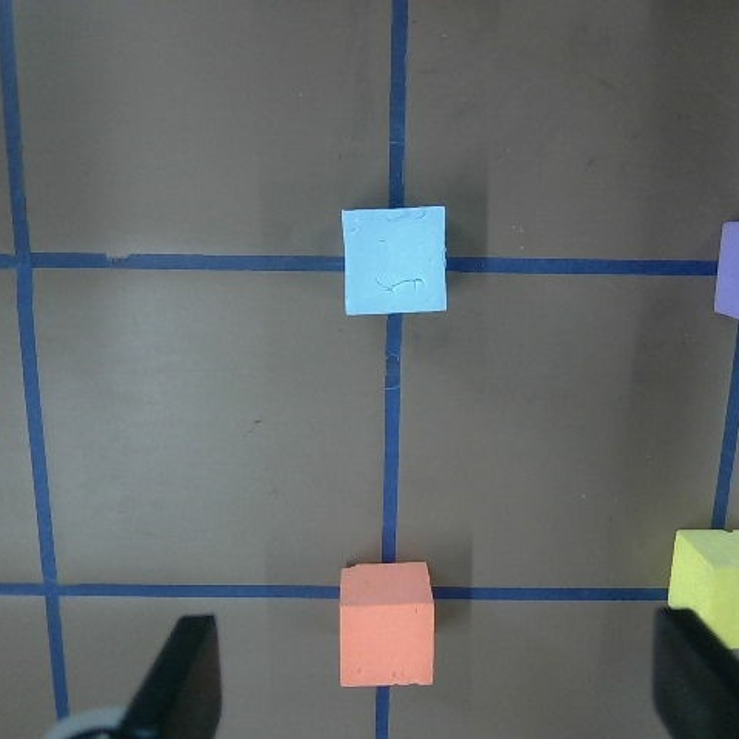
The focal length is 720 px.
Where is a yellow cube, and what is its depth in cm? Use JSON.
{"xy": [733, 585], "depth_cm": 46.2}
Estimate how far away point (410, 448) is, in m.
0.502
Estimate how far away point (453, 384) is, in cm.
49.2
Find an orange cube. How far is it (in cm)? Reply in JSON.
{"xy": [387, 624], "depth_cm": 46.6}
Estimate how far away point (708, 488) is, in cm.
51.0
